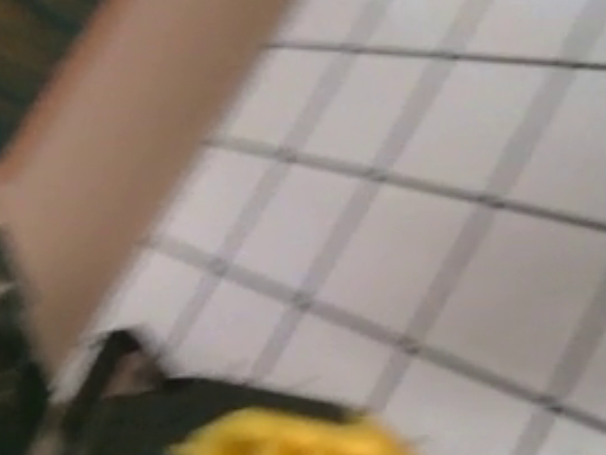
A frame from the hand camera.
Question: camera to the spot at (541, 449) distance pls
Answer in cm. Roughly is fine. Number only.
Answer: 43

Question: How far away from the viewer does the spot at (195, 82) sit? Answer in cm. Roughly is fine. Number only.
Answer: 84

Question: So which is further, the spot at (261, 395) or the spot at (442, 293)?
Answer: spot at (442, 293)

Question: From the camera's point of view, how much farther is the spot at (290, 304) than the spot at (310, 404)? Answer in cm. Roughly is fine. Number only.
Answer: 40

